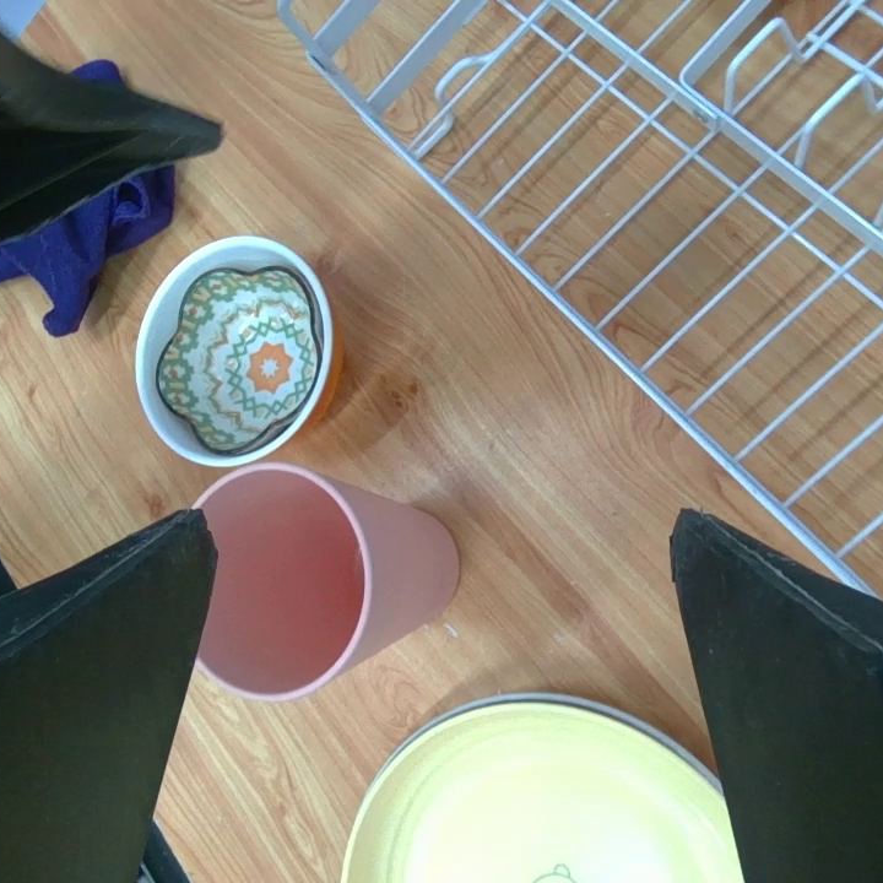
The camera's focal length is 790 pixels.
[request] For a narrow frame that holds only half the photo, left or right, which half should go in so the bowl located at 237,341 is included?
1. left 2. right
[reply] 1. left
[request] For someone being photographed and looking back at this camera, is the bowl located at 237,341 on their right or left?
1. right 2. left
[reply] 1. right
